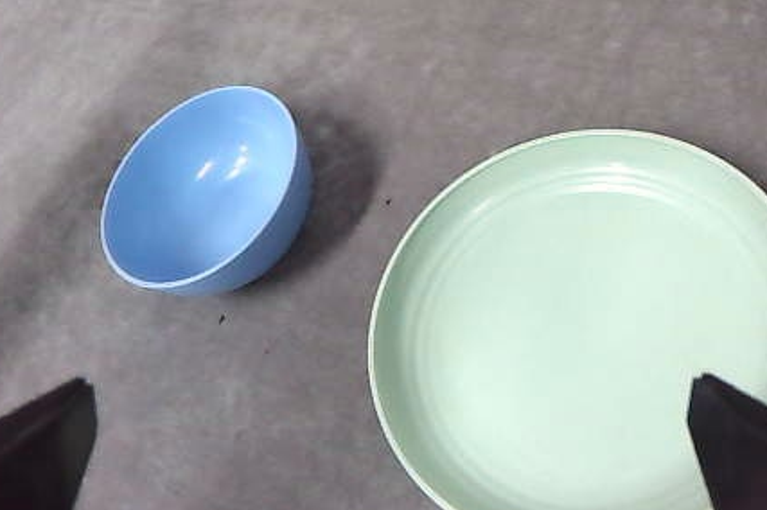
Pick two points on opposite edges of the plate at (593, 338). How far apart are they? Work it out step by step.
Real size ≈ 19.6 cm
Opposite edges: (440, 505), (739, 172)
Size in the image = sqrt((739 - 440)^2 + (505 - 172)^2) = 448 px
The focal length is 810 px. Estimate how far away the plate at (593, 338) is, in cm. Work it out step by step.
Depth = focal length * real size / size in the image = 810 * 19.6 / 448 = 35.4 cm
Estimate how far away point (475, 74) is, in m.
0.487
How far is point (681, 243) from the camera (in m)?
0.378
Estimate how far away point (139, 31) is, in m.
0.663
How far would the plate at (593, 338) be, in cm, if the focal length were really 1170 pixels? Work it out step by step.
Depth = focal length * real size / size in the image = 1170 * 19.6 / 448 = 51.2 cm
